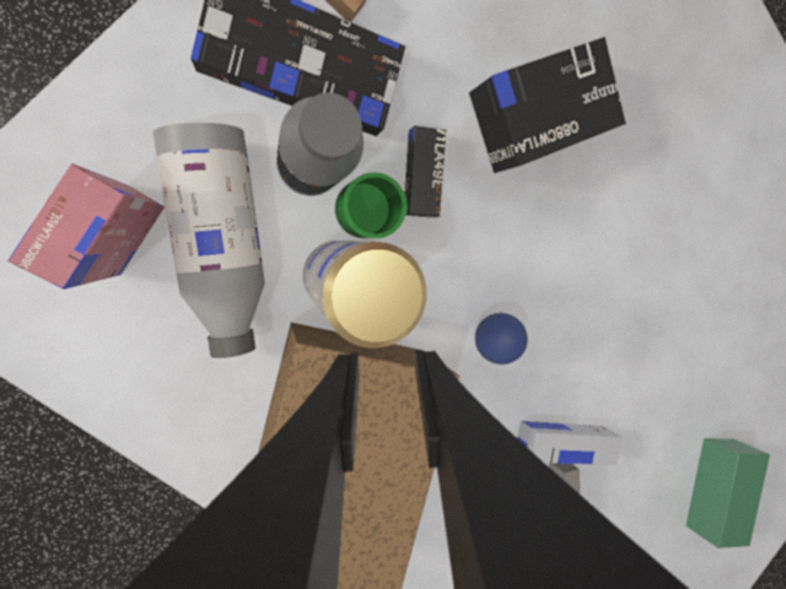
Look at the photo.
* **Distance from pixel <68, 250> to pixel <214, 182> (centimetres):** 8.4
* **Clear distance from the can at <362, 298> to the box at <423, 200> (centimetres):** 4.3
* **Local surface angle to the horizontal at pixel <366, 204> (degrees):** 0
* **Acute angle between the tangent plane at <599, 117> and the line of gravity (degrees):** 90
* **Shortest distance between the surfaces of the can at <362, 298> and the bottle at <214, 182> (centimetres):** 2.7
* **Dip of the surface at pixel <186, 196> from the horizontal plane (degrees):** 24
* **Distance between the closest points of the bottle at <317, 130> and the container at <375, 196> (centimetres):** 0.6
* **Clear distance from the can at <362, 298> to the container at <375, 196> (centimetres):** 0.6
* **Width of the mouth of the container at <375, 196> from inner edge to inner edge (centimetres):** 3.9
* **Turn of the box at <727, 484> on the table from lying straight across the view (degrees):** 82
